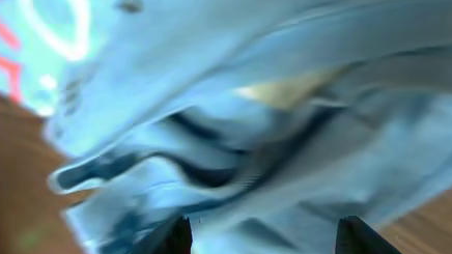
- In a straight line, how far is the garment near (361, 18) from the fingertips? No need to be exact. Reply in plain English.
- My estimate: 8 cm.
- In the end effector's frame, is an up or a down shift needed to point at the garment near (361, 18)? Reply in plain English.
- You'd move up.
